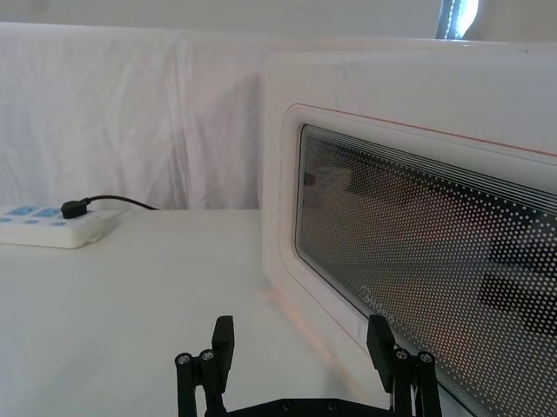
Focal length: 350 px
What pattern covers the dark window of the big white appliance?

It is covered with a grid of small, light dots.

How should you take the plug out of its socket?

Grip the plug body, don't pull the cord.

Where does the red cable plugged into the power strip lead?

The cable is black, not red; it runs behind the white appliance.

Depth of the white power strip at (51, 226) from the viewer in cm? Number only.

46.8

